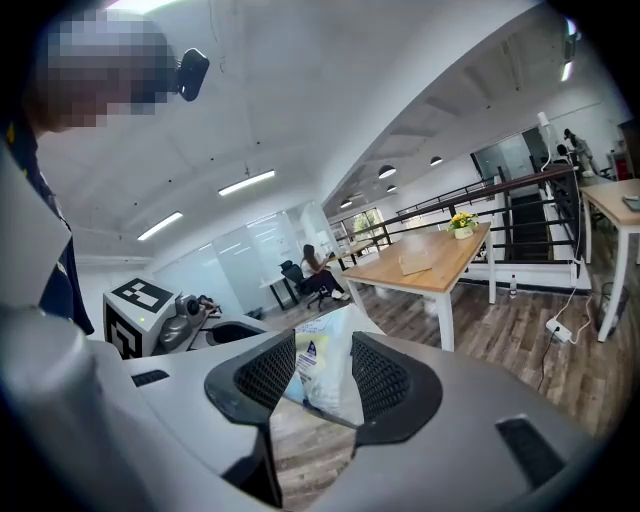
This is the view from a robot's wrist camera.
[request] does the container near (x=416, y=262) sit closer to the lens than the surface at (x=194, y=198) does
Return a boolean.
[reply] true
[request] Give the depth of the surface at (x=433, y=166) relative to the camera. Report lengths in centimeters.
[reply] 477.6
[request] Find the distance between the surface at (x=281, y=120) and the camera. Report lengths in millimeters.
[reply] 2291
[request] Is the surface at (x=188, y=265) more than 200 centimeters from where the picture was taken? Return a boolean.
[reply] true
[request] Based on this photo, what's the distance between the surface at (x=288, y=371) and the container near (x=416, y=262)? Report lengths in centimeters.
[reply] 82.6
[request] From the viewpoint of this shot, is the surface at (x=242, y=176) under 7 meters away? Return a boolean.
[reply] true
